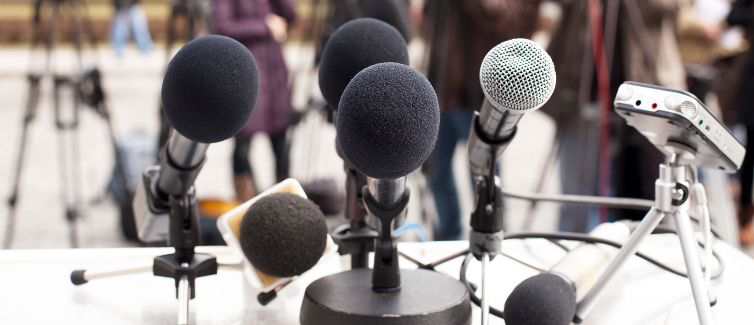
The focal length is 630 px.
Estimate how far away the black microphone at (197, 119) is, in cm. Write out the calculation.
Edge pixels: (219, 35), (168, 240)
Actual size parallel to the image plane ≈ 17.9 cm
Size in the image = √((219 - 168)² + (240 - 35)²) = 211 px
Depth = focal length × actual size / size in the image = 630 × 17.9 / 211 = 53.4 cm
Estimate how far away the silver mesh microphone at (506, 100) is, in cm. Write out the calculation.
Edge pixels: (552, 60), (469, 161)
Actual size parallel to the image plane ≈ 10.7 cm
Size in the image = √((552 - 469)² + (161 - 60)²) = 131 px
Depth = focal length × actual size / size in the image = 630 × 10.7 / 131 = 51.5 cm
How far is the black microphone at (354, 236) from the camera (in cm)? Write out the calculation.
Edge pixels: (382, 21), (339, 253)
Actual size parallel to the image plane ≈ 22.4 cm
Size in the image = √((382 - 339)² + (253 - 21)²) = 236 px
Depth = focal length × actual size / size in the image = 630 × 22.4 / 236 = 59.8 cm
